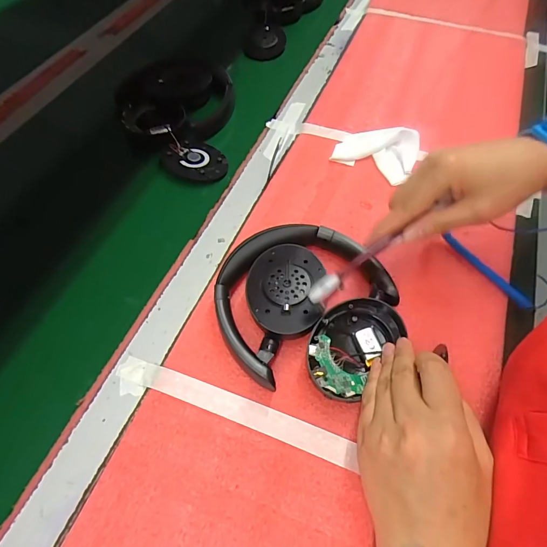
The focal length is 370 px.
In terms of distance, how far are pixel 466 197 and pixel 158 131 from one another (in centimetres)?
35.4

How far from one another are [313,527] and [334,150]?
0.38 m

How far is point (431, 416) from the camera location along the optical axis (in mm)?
213

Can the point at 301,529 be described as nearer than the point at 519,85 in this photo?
Yes

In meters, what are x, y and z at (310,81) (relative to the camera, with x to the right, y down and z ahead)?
(0.055, -0.283, 0.540)

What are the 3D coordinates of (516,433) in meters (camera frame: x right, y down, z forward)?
(0.152, 0.100, 0.230)

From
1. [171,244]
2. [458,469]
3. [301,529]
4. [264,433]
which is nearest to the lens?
[458,469]

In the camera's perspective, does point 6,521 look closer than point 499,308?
Yes

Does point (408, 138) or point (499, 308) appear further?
point (408, 138)

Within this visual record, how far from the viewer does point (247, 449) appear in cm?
27.6

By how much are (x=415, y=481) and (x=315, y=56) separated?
1.909 ft

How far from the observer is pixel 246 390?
29.9 cm

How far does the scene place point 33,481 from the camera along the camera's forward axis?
27.4 centimetres

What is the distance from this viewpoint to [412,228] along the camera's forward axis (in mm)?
292

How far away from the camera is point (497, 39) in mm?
592

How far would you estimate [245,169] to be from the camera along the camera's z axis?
44.1cm

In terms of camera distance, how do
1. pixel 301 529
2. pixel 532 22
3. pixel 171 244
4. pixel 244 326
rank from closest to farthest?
1. pixel 301 529
2. pixel 244 326
3. pixel 171 244
4. pixel 532 22

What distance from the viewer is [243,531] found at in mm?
249

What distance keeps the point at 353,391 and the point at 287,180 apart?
0.805 feet

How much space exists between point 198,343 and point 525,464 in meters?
0.24

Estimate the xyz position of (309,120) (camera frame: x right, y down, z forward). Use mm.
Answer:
(47, -199, 478)

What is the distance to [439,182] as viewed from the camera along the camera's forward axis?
0.28m

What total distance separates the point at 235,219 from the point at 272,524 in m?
0.28
